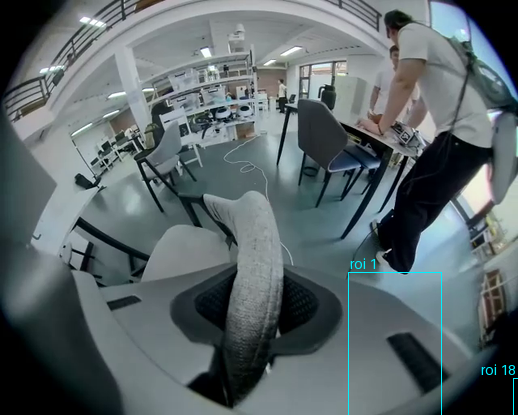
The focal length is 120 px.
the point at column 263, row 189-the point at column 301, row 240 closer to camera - the point at column 301, row 240
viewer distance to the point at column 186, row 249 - 17.9 inches
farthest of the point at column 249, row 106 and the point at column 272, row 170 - the point at column 249, row 106
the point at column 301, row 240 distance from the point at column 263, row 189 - 26.5 inches
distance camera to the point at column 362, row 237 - 33.8 inches
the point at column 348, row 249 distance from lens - 32.1 inches
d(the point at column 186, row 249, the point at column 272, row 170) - 54.1 inches
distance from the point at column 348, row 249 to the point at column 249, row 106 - 107.8 inches
